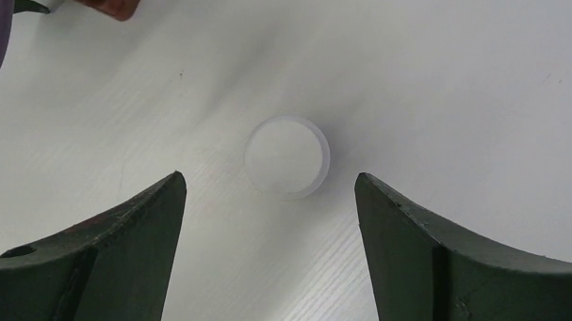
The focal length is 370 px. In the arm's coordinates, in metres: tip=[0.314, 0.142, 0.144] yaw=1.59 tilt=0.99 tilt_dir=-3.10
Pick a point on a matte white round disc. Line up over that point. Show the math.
Matte white round disc: pixel (286, 156)
Spot straight below the gripper: (275, 180)
Gap right in the picture ≈ 0.005 m
Gap up in the picture ≈ 0.013 m
Picture right, in the arm's axes = (cos(yaw), sin(yaw)) = (cos(1.59), sin(1.59)) = (-0.019, 1.000)
Picture up, in the arm's axes = (-sin(yaw), cos(yaw)) = (-1.000, -0.019)
Move = gap right * picture right + gap up * picture up = 0.005 * (-0.019, 1.000) + 0.013 * (-1.000, -0.019) = (-0.013, 0.005) m
New position = tip + move = (0.314, 0.142) + (-0.013, 0.005) = (0.301, 0.147) m
Distance to move = sqrt((-0.013)^2 + 0.005^2) = 0.014 m
Lined up to begin with (within 0.02 m)? 0.014 < 0.02, so yes
